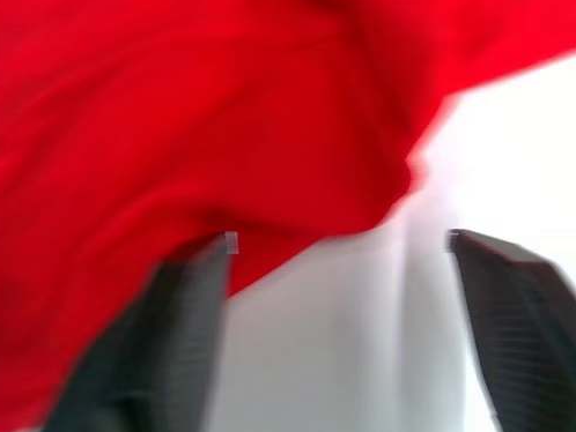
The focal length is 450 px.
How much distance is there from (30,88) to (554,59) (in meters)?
0.17

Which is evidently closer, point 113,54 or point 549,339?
point 549,339

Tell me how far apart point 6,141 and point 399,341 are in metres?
0.14

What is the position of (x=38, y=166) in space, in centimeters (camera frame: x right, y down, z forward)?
(-8.0, -1.6, 14.9)

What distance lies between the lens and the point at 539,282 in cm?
7.0

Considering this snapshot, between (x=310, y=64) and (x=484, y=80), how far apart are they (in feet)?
0.18

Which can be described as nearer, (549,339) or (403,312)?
(549,339)

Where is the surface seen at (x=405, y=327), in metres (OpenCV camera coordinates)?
(0.033, 0.031, 0.126)

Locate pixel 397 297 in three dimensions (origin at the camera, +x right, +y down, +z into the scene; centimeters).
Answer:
(3.1, 2.3, 12.8)

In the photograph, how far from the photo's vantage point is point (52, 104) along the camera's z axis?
15.3 centimetres

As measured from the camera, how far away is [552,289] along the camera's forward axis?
2.69 inches

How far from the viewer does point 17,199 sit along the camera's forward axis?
0.15 meters

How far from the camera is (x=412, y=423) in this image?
0.12 m

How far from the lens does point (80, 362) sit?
0.220 ft

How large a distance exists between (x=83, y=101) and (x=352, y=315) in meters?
0.11

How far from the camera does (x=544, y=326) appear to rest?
64mm

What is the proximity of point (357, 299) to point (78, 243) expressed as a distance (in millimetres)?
84

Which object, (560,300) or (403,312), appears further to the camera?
(403,312)

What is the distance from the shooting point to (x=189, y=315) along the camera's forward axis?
71mm

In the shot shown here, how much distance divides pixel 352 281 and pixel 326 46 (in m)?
0.07

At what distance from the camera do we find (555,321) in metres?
0.06
